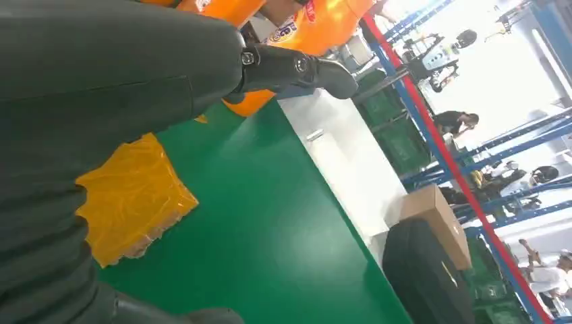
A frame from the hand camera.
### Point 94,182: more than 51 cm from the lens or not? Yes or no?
no

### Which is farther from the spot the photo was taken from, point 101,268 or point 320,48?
Given point 101,268 and point 320,48, the farther one from the lens is point 320,48.

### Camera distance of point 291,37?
The range from the camera to point 291,37 is 40 cm.

